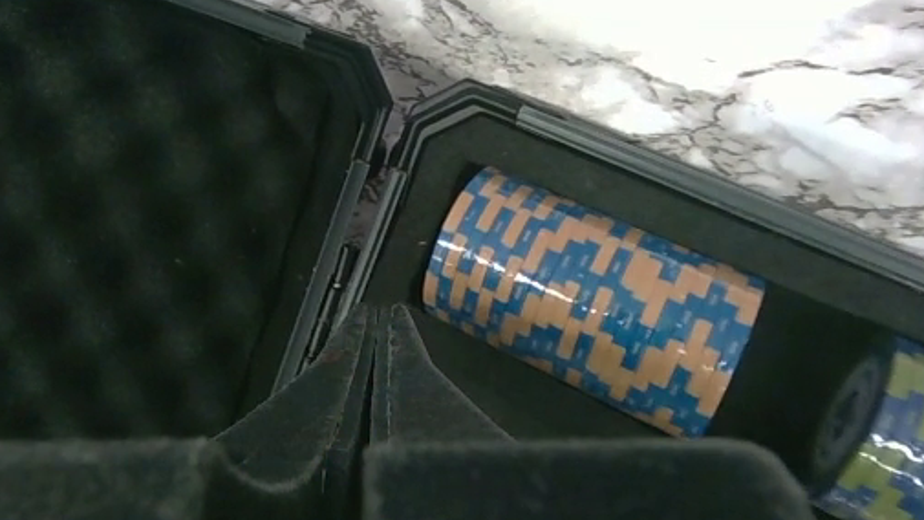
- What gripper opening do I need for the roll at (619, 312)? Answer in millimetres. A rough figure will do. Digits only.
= 37
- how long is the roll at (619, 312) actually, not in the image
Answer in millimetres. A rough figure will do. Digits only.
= 66
